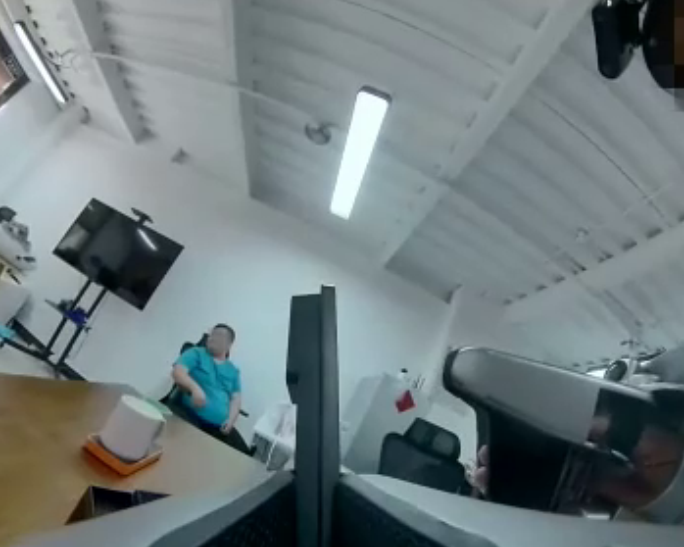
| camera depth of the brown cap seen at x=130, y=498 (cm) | Not in view. |
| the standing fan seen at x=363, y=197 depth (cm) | Not in the image. |
| line length the spot at pixel x=387, y=306 to the spot at pixel x=232, y=261 (cm) | 192 |
